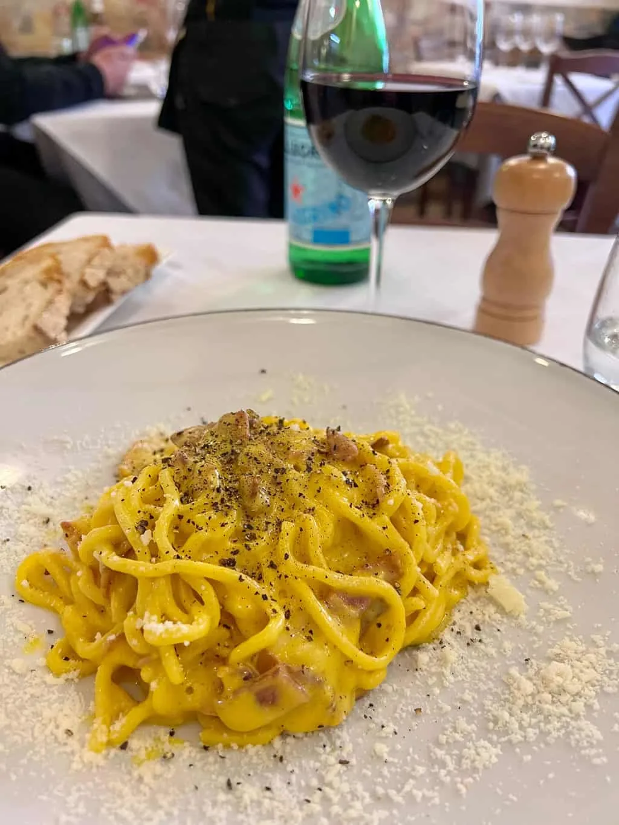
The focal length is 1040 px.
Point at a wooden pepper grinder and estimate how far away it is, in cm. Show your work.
Pixel: (524, 242)
Opposite edges: (506, 340), (546, 132)
Size in pixels = √((546 − 506)² + (340 − 132)²) = 212 px
Real size ≈ 13.0 cm
Depth = focal length × real size ÷ size in pixels = 1040 × 13.0 ÷ 212 = 63.8 cm
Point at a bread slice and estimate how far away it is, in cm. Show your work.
Pixel: (72, 275)
Opposite edges: (56, 339), (77, 239)
Size in pixels = √((77 − 56)² + (339 − 239)²) = 102 px
Real size ≈ 6.6 cm
Depth = focal length × real size ÷ size in pixels = 1040 × 6.6 ÷ 102 = 67.3 cm
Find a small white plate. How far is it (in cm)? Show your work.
Pixel: (110, 309)
Opposite edges: (68, 339), (171, 257)
Size in pixels = √((171 − 68)² + (339 − 257)²) = 132 px
Real size ≈ 8.3 cm
Depth = focal length × real size ÷ size in pixels = 1040 × 8.3 ÷ 132 = 65.4 cm
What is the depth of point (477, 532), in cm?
52.1
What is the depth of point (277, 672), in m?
0.444
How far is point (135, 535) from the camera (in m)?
0.483
